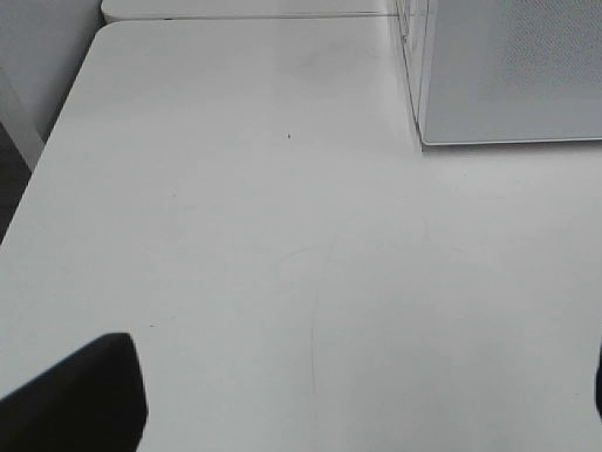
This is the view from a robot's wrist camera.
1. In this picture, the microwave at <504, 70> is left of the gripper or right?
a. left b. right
b
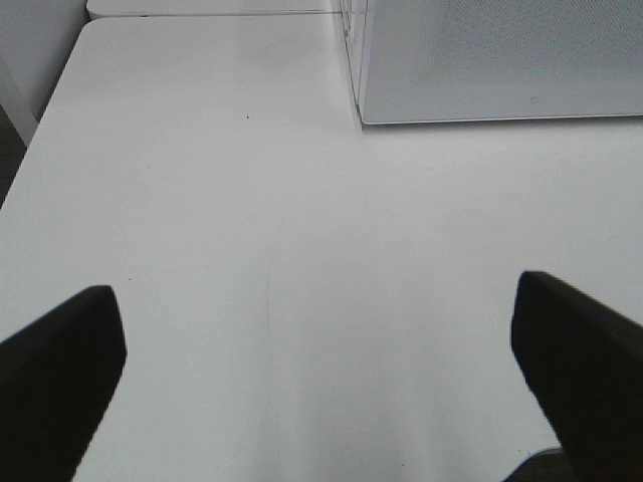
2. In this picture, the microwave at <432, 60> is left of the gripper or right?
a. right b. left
a
